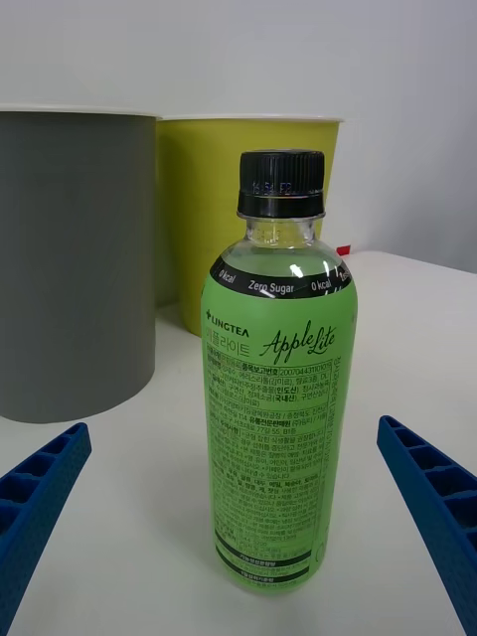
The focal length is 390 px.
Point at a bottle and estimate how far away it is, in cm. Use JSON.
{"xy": [278, 323], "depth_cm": 13.2}
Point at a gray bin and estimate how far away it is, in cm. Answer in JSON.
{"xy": [77, 215], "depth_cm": 25.6}
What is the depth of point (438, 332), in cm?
46.9
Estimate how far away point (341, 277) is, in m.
0.139
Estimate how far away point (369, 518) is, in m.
0.239
